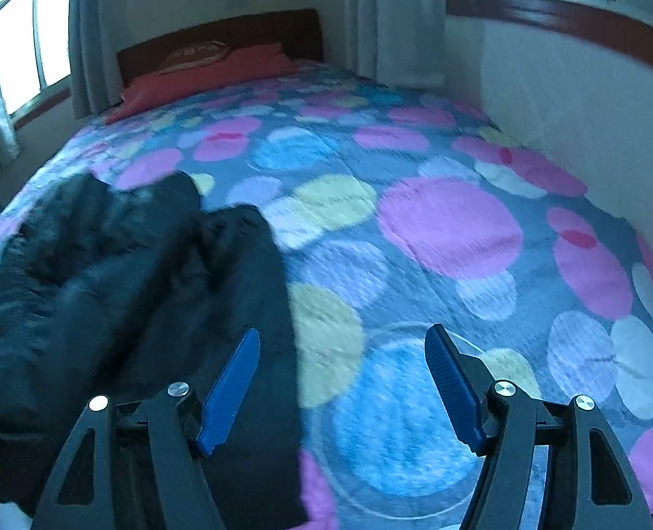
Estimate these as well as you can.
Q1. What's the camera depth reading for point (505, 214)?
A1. approx. 289 mm

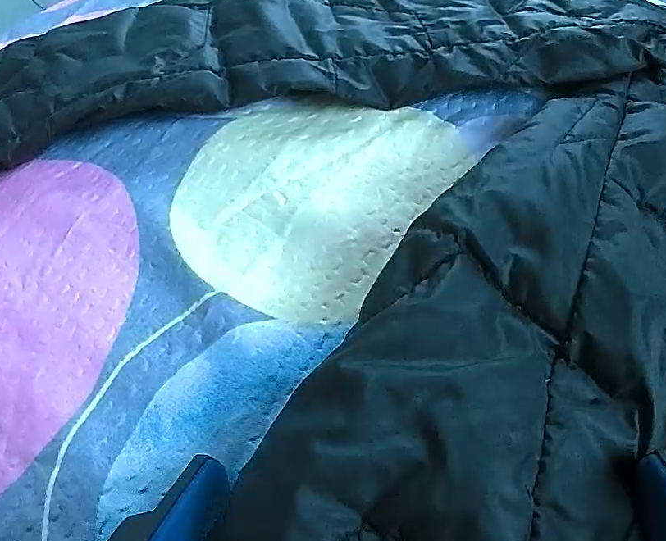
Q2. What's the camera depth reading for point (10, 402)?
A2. approx. 115 mm

